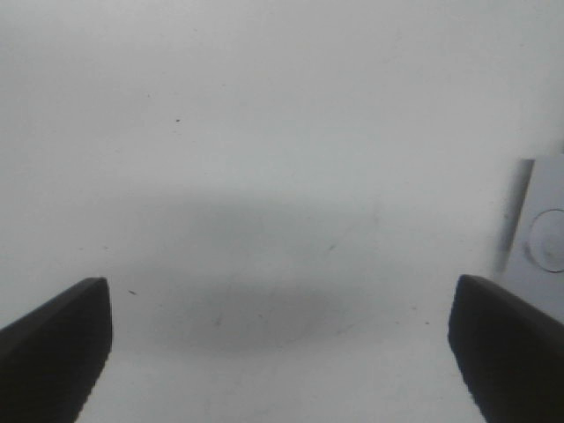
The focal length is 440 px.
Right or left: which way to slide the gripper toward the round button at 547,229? right
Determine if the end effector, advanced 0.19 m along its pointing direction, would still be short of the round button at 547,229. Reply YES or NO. NO
